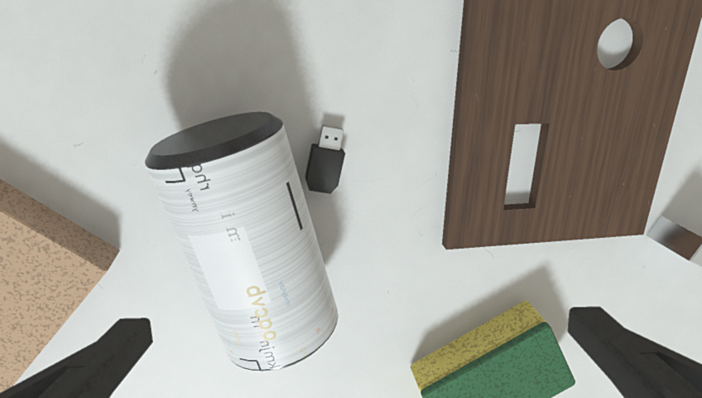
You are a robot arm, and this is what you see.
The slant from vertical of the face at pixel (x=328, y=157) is 90°.
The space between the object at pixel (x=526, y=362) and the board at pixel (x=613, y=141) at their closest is 4.9 cm.
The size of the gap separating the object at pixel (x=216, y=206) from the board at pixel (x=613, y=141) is 7.9 cm.
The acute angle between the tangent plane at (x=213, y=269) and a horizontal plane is 28°.
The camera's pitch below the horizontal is 66°.
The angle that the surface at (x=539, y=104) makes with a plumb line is 90°.
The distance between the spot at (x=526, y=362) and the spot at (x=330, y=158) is 19.2 cm.
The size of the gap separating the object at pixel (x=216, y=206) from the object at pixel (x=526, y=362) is 9.2 cm.
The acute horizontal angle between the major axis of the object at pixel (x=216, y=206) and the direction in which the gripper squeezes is 79°.
